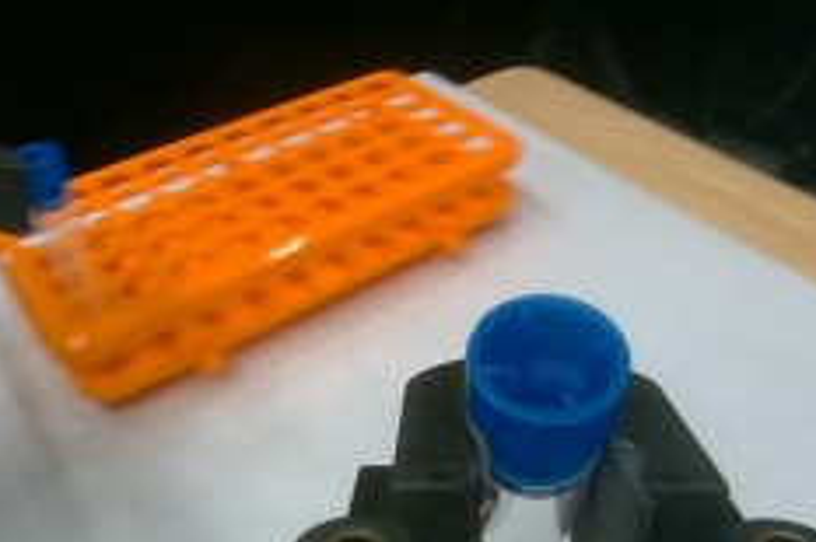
If you need the longer item, which of the blue cap at <548, 389> or the orange rack at <271, 215> should you not choose? Answer: the blue cap
If held right in front of the wrist camera, which would block less of the view, the blue cap at <548, 389> or the orange rack at <271, 215>? Answer: the blue cap
